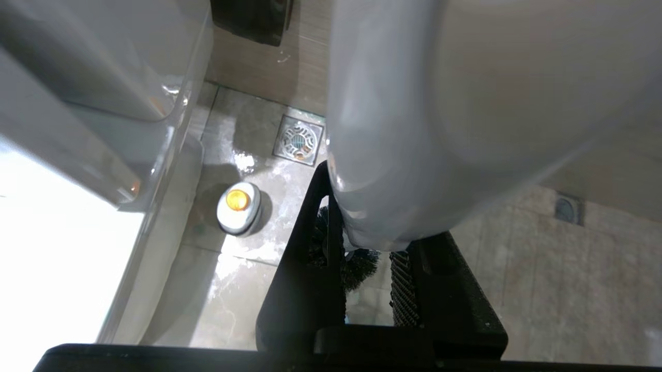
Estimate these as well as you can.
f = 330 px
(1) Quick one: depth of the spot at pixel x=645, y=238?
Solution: 35.5 in
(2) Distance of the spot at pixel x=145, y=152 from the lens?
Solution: 11.2 in
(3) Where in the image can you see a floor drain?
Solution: x=298, y=140
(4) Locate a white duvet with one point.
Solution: Not found
